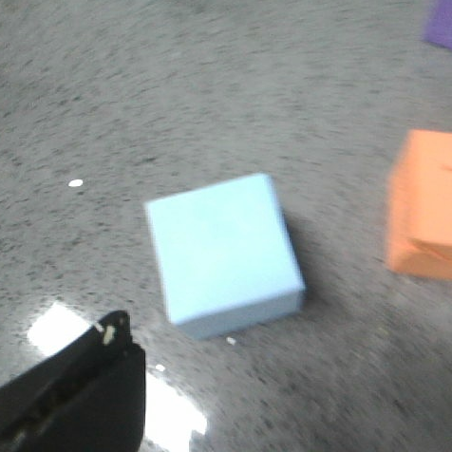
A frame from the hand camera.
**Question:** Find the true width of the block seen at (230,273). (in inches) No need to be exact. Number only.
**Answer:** 2

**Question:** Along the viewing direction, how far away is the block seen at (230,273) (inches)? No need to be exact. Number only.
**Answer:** 8

